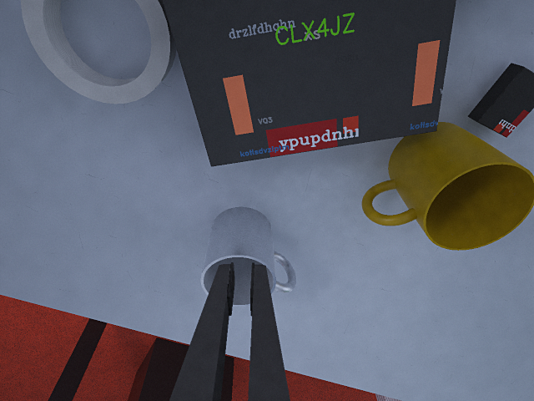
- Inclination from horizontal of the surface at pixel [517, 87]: 0°
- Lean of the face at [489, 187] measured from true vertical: 1°
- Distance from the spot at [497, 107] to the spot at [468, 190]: 8.2 cm
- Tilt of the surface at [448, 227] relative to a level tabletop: 90°
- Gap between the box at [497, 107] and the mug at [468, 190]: 1.0 cm
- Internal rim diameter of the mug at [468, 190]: 8.3 cm
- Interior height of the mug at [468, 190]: 8.4 cm
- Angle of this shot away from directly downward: 34°
